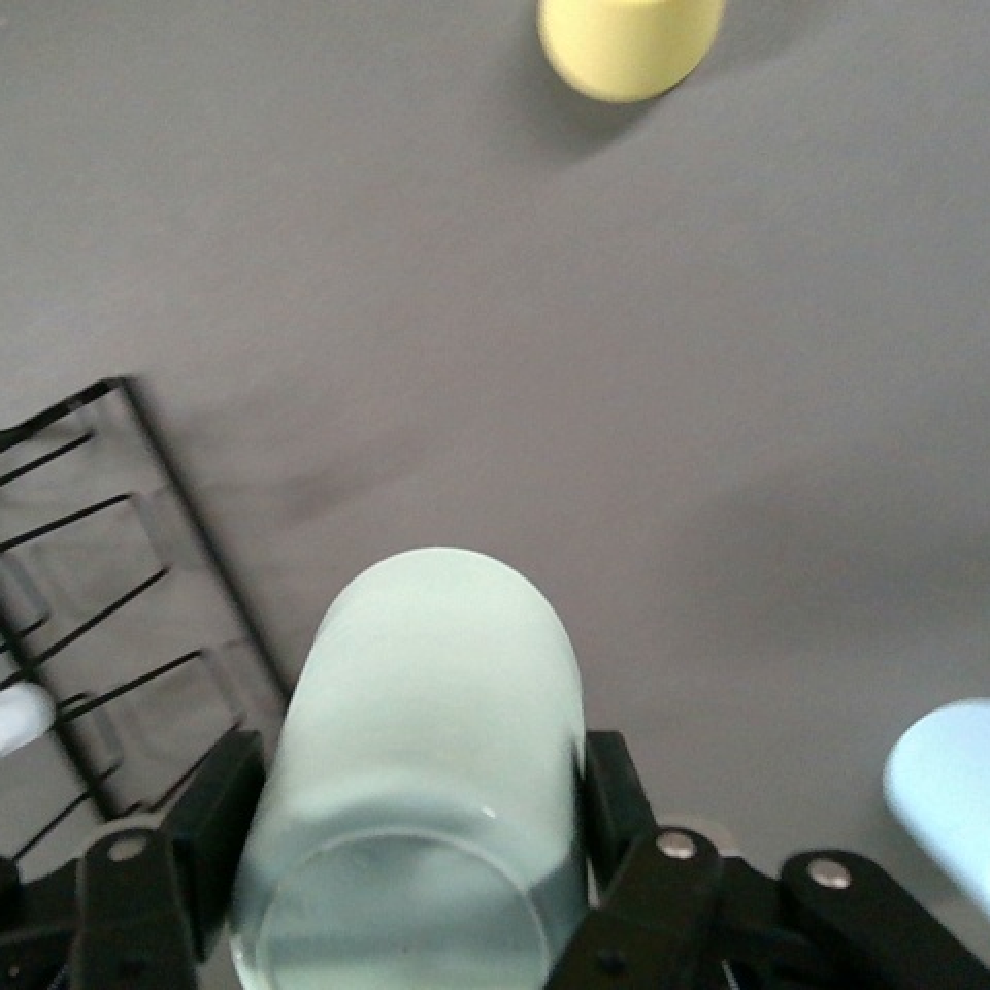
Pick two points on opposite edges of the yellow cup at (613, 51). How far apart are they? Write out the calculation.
Physical size ≈ 6.7 cm
Opposite edges: (545, 51), (708, 51)
Size in pixels = 708 - 545 = 163 px
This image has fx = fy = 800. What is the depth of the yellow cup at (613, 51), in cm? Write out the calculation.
Distance from the camera = focal length · physical size / size in pixels = 800 · 6.7 / 163 = 32.9 cm
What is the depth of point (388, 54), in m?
0.352
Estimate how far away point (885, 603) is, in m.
0.375
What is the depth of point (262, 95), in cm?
36.2
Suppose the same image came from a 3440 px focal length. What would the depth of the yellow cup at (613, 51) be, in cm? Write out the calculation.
Distance from the camera = focal length · physical size / size in pixels = 3440 · 6.7 / 163 = 141.4 cm
